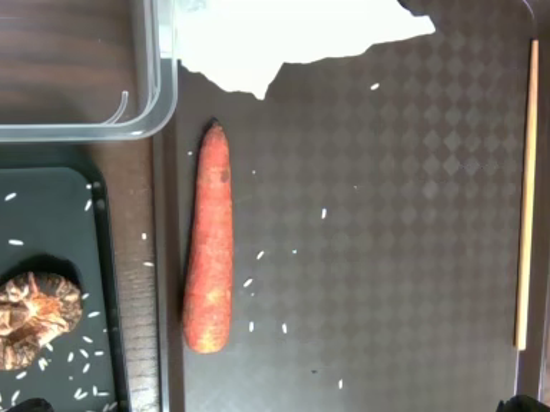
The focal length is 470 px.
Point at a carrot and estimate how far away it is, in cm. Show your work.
Position in the image: (209, 278)
Opposite edges: (205, 352), (215, 121)
Apparent size = sqrt((215 - 205)**2 + (352 - 121)**2) = 231 px
Real size ~ 14.1 cm
Distance = focal length * real size / apparent size = 470 * 14.1 / 231 = 28.7 cm
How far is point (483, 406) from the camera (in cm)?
38.0
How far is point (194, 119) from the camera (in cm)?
28.1
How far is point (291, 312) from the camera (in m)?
0.317
